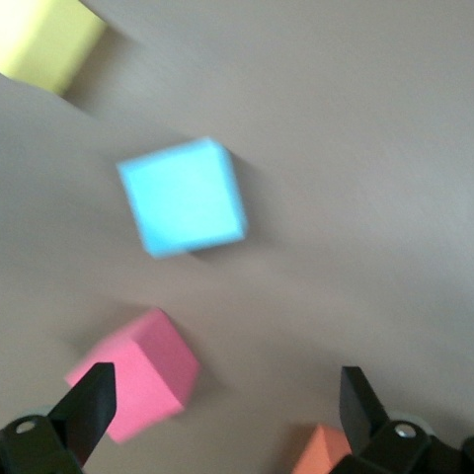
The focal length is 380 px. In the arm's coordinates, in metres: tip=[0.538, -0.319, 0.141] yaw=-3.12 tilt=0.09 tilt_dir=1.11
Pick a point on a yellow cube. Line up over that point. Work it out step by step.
Yellow cube: at (38, 41)
Going straight down, the gripper lands at: (247, 288)
Gap right in the picture ≈ -0.120 m
Gap up in the picture ≈ 0.173 m
Picture right, in the arm's axes = (cos(yaw), sin(yaw)) = (cos(-3.12), sin(-3.12)) = (-1.000, -0.022)
Picture up, in the arm's axes = (-sin(yaw), cos(yaw)) = (0.022, -1.000)
Move = gap right × picture right + gap up × picture up = -0.120 × (-1.000, -0.022) + 0.173 × (0.022, -1.000) = (0.124, -0.170) m
New position = tip + move = (0.538, -0.319) + (0.124, -0.170) = (0.662, -0.489) m
Length of the move = √(0.124² + (-0.170)²) = 0.210 m
Lined up to begin with (within 0.02 m)? 0.210 ≥ 0.02, so no
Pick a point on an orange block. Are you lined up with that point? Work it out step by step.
Orange block: at (327, 446)
Going straight down, the gripper lands at: (247, 288)
Gap right in the picture ≈ 0.061 m
Gap up in the picture ≈ -0.123 m
Picture right, in the arm's axes = (cos(yaw), sin(yaw)) = (cos(-3.12), sin(-3.12)) = (-1.000, -0.022)
Picture up, in the arm's axes = (-sin(yaw), cos(yaw)) = (0.022, -1.000)
Move = gap right × picture right + gap up × picture up = 0.061 × (-1.000, -0.022) + (-0.123) × (0.022, -1.000) = (-0.064, 0.122) m
New position = tip + move = (0.538, -0.319) + (-0.064, 0.122) = (0.474, -0.197) m
Length of the move = √((-0.064)² + 0.122²) = 0.138 m
Lined up (within 0.02 m)? 0.138 ≥ 0.02, so no
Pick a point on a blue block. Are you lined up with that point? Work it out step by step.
Blue block: at (183, 190)
Going straight down, the gripper lands at: (247, 288)
Gap right in the picture ≈ -0.034 m
Gap up in the picture ≈ 0.082 m
Picture right, in the arm's axes = (cos(yaw), sin(yaw)) = (cos(-3.12), sin(-3.12)) = (-1.000, -0.022)
Picture up, in the arm's axes = (-sin(yaw), cos(yaw)) = (0.022, -1.000)
Move = gap right × picture right + gap up × picture up = -0.034 × (-1.000, -0.022) + 0.082 × (0.022, -1.000) = (0.036, -0.081) m
New position = tip + move = (0.538, -0.319) + (0.036, -0.081) = (0.574, -0.400) m
Length of the move = √(0.036² + (-0.081)²) = 0.089 m
Lined up (within 0.02 m)? 0.089 ≥ 0.02, so no
